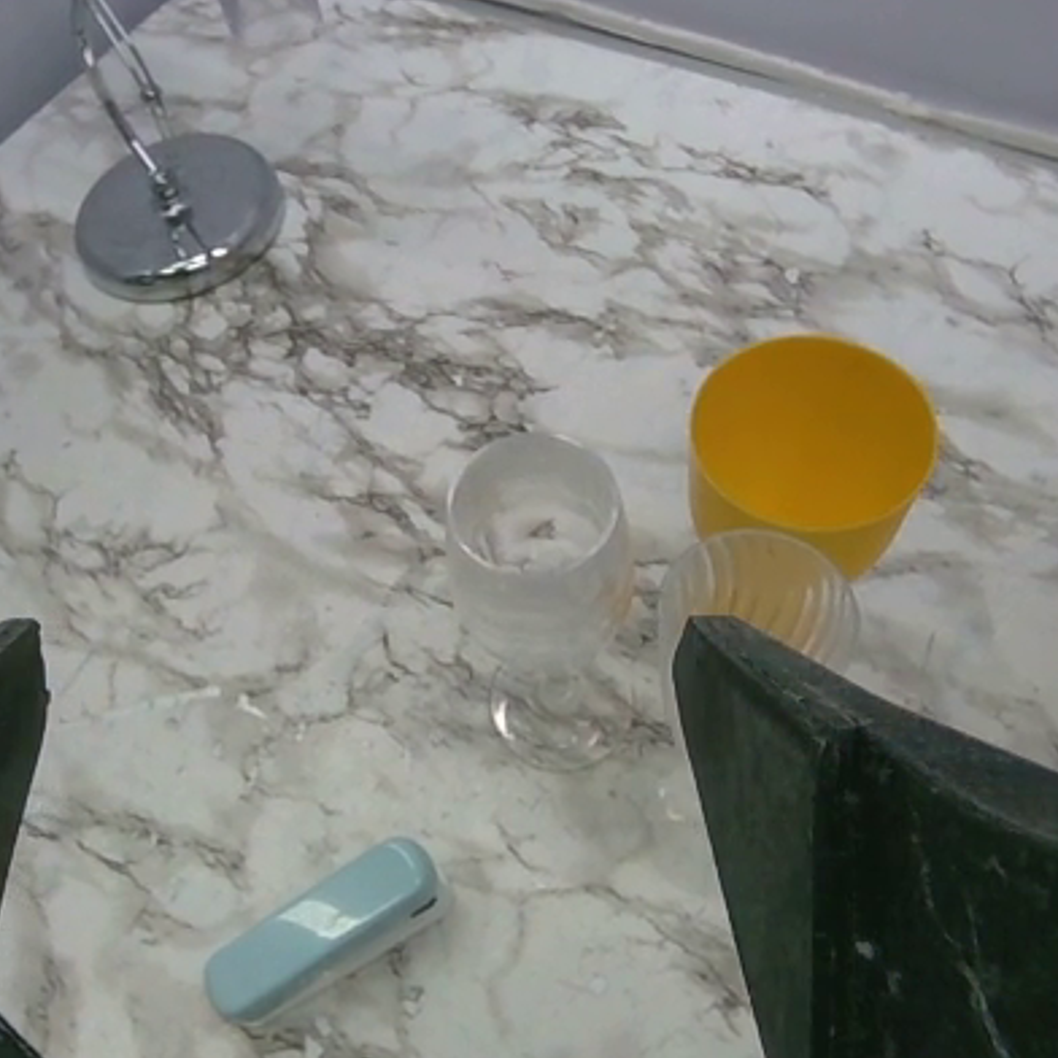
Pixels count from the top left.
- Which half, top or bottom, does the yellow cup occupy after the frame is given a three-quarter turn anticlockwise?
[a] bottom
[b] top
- a
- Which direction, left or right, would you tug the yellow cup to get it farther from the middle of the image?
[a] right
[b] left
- a
